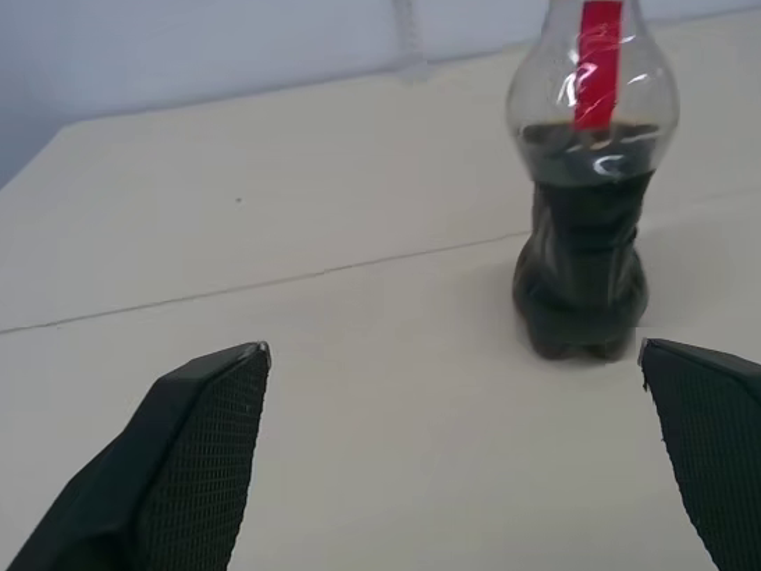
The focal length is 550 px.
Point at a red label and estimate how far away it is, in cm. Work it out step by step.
Position in the image: (600, 25)
Edges: (594, 128), (603, 0)
Apparent size = √((603 - 594)² + (128 - 0)²) = 128 px
Actual size ≈ 3.8 cm
Distance = focal length · actual size / apparent size = 550 · 3.8 / 128 = 16.3 cm
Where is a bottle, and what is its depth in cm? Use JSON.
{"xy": [594, 99], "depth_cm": 17.4}
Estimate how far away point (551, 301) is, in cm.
21.9
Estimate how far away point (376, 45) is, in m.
0.587
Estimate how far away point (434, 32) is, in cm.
58.3
